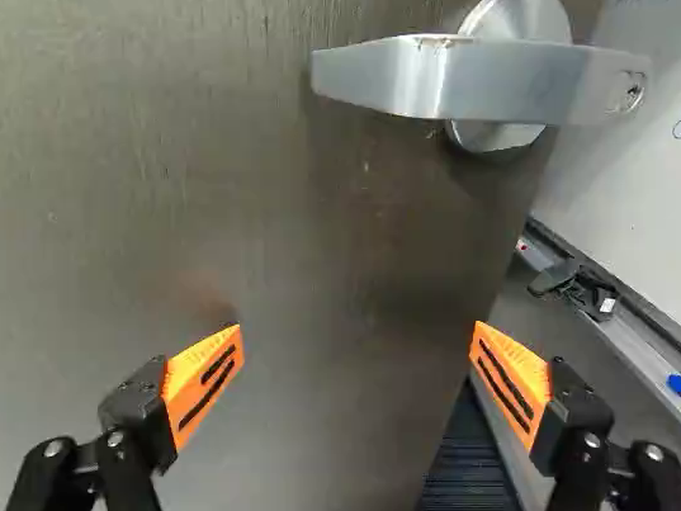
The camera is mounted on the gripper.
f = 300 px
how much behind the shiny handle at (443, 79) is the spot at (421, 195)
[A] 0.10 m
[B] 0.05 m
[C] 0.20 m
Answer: [A] 0.10 m
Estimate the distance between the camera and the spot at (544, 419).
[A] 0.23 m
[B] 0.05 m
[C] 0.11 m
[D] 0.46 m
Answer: [C] 0.11 m
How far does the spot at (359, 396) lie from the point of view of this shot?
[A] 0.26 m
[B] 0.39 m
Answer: [A] 0.26 m
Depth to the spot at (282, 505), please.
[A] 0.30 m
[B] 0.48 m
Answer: [A] 0.30 m
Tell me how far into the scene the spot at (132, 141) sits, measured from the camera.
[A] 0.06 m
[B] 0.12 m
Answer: [B] 0.12 m
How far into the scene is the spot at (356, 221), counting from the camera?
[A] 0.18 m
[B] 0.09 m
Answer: [A] 0.18 m
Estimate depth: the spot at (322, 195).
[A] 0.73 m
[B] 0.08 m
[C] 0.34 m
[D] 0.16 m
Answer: [D] 0.16 m
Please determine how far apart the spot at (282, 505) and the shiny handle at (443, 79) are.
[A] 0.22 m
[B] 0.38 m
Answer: [B] 0.38 m
